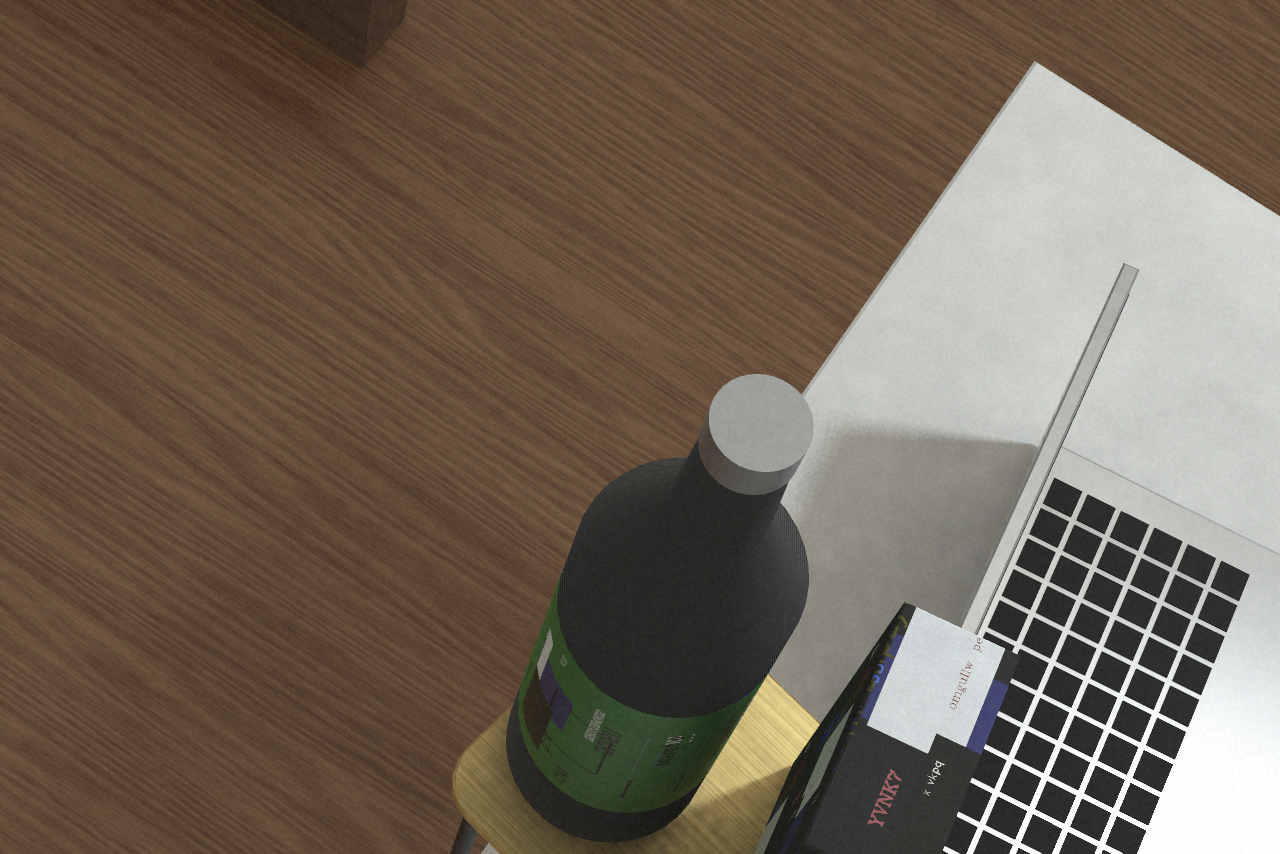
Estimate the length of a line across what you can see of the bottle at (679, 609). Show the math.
Real span ≈ 7.3 cm
Endpoints: (572, 545), (772, 665)
Span in the image = √((772 − 572)² + (665 − 545)²) = 233 px
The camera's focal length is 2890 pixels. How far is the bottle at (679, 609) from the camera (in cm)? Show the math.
Distance = focal length × real span ÷ span in the image = 2890 × 7.3 ÷ 233 = 90.5 cm
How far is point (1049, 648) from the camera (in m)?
1.44
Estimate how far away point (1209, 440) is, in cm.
151.9
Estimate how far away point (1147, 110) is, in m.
2.73
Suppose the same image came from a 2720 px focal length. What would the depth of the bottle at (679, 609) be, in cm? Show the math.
Distance = focal length × real span ÷ span in the image = 2720 × 7.3 ÷ 233 = 85.2 cm
